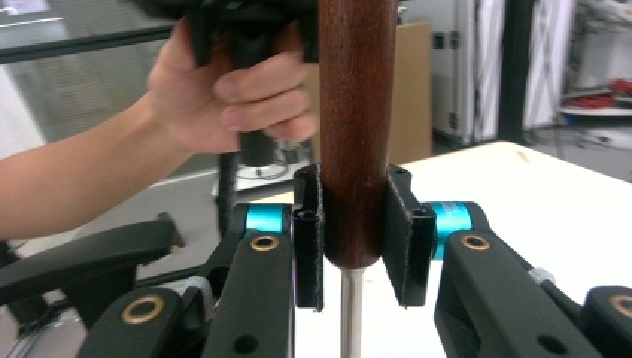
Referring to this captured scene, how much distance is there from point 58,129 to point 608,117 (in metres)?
4.009

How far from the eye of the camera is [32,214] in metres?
0.292

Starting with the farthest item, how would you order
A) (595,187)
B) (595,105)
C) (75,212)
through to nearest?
(595,105)
(595,187)
(75,212)

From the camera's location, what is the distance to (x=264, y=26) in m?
0.175

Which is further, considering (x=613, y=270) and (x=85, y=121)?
(x=85, y=121)

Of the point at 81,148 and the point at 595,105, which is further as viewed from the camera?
the point at 595,105

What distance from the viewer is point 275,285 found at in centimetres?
5.8

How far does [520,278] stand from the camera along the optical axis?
0.194ft

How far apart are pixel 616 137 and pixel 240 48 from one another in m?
2.693

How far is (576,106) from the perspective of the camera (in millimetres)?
2271

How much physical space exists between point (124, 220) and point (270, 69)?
2.459m

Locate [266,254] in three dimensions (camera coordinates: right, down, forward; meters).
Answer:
(-0.010, 0.016, 0.067)

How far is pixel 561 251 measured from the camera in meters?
0.357

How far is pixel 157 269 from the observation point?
1.595m

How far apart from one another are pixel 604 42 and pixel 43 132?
13.502 feet

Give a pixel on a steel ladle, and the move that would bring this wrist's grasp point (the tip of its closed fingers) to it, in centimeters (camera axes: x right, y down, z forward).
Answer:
(356,127), offset (0.1, -2.1, -3.2)

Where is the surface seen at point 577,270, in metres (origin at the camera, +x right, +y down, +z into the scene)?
(0.269, 0.093, 0.328)

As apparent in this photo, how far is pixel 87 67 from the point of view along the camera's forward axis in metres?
2.248
